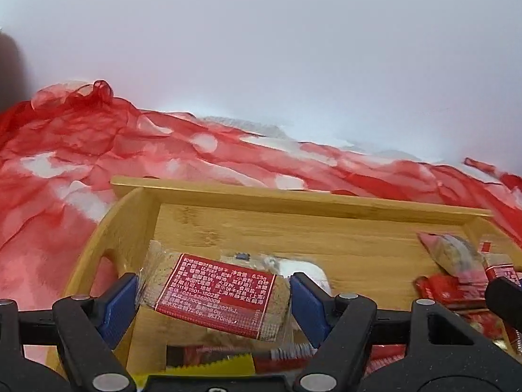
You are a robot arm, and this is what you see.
1. Gust hitting the bamboo tray at pixel (367, 247) on its outward-facing side: would it move right or left in the photo?
left
2. Which way, left or right, should you tell someone standing in front of the camera and facing it to turn so the bamboo tray at pixel (367, 247) is straight ahead?
left
